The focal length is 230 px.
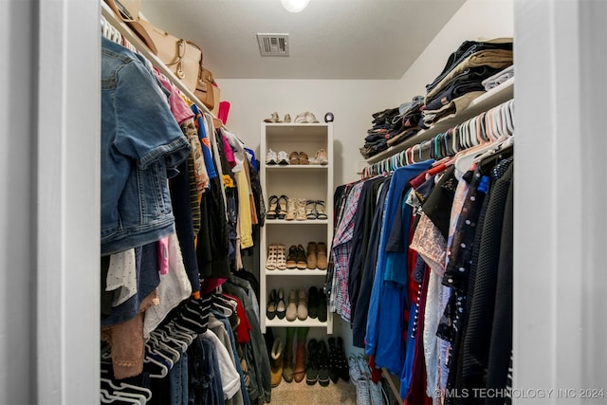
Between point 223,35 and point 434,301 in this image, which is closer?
point 434,301

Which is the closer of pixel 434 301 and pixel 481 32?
pixel 434 301

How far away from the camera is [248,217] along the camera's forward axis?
1121mm

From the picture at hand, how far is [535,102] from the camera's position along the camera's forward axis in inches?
10.3

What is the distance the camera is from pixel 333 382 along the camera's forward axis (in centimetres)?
143

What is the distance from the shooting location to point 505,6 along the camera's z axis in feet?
2.75

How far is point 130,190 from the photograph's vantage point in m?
0.43

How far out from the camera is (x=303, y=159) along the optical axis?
59.3 inches

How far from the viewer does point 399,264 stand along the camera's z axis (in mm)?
774

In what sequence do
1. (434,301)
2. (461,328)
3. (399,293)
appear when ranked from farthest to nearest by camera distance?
(399,293) → (434,301) → (461,328)

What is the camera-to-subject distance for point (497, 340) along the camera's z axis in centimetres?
39

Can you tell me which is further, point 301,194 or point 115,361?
point 301,194

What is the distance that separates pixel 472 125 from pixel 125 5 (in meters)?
1.12

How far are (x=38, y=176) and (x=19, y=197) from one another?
0.02 meters

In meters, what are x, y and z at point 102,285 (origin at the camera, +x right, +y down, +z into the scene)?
(-0.37, 0.15, 0.42)

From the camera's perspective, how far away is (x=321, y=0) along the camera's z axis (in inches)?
41.0

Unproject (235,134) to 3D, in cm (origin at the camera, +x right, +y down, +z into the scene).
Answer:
(-51, -51, 168)

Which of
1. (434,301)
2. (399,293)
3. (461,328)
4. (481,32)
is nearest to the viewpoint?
(461,328)

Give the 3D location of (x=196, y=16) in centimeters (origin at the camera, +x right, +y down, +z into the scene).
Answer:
(-53, -93, 113)

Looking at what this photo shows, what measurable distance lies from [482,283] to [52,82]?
2.29 feet

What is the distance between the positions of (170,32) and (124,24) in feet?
2.80

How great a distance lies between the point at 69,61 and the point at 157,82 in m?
0.35

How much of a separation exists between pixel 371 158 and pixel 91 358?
4.97 ft
